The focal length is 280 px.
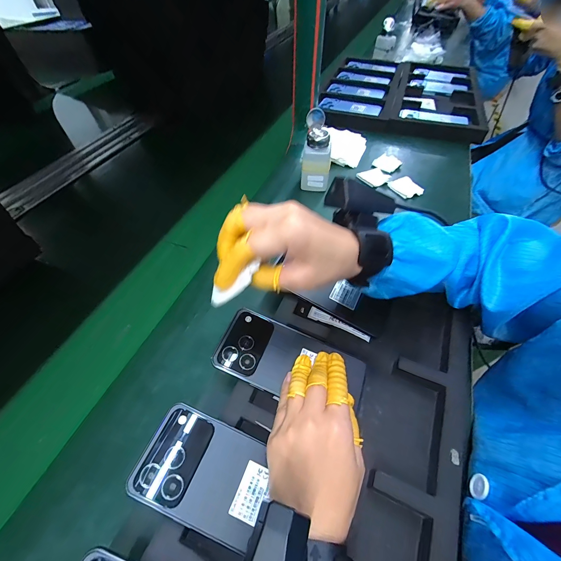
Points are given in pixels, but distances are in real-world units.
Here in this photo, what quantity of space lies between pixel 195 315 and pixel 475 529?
0.35 metres

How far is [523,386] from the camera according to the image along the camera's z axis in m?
0.27

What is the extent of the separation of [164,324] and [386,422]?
0.30 metres

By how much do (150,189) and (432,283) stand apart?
1.30m

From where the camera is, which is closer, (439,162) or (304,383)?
(304,383)

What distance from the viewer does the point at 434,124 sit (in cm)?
65.1

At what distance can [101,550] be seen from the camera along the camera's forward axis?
0.21 metres

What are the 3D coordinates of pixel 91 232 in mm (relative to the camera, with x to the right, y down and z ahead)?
(-841, -214, 1236)

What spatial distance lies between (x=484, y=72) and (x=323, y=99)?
102.6 centimetres

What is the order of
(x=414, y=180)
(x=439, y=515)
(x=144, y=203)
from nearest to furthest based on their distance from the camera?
(x=439, y=515) < (x=414, y=180) < (x=144, y=203)

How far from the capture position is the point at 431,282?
0.27 meters

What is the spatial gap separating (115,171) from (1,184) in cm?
42.9

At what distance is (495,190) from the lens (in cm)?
79.7

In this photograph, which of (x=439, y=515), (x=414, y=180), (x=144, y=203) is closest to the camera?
(x=439, y=515)

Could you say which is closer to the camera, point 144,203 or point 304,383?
point 304,383

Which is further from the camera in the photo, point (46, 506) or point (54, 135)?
point (54, 135)

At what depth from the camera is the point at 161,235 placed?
137.2 centimetres

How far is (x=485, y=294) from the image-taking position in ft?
0.95

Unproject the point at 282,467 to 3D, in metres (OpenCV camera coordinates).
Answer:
(0.002, 0.148, 0.220)

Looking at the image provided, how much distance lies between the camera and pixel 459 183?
1.760ft

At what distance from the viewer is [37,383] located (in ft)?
1.14

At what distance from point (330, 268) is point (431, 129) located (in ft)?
2.04

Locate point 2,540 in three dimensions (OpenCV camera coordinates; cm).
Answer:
(-24.9, 23.3, 24.9)
